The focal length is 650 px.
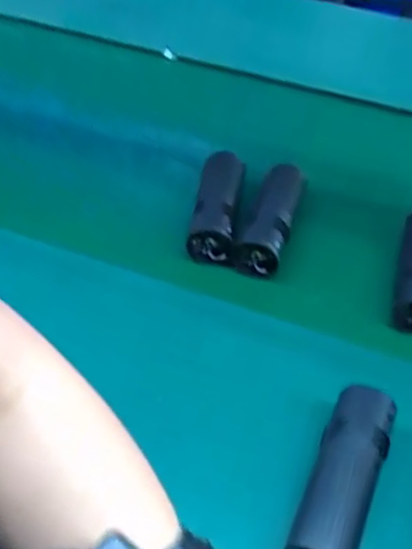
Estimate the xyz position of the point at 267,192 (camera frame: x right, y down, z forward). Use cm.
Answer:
(7.4, -9.9, 79.0)

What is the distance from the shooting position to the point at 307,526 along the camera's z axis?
19.34 inches

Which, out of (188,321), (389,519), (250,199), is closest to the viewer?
(389,519)

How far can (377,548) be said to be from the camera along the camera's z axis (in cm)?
51.0

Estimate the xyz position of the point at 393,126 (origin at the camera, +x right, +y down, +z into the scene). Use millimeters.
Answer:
(307, -242, 1059)

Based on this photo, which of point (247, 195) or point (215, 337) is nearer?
point (215, 337)

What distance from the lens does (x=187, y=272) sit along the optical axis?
78.5 centimetres

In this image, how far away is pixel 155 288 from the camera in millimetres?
755

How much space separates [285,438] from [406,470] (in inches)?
5.61

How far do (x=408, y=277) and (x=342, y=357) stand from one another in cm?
11.1

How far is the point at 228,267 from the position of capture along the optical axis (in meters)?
0.777

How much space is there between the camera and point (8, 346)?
0.975 feet

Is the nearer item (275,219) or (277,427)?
(277,427)

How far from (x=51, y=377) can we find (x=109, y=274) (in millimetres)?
487

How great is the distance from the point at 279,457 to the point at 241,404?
70mm

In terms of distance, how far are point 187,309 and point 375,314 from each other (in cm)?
20.7

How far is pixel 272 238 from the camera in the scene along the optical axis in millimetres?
739

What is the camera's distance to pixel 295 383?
0.666m

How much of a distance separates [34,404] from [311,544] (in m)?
0.284

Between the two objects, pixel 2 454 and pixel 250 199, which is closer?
pixel 2 454

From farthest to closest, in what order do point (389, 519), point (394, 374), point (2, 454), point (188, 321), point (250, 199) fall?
1. point (250, 199)
2. point (188, 321)
3. point (394, 374)
4. point (389, 519)
5. point (2, 454)

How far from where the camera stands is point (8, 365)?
0.289m

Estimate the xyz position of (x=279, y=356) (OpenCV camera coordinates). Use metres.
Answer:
(0.078, 0.086, 0.679)
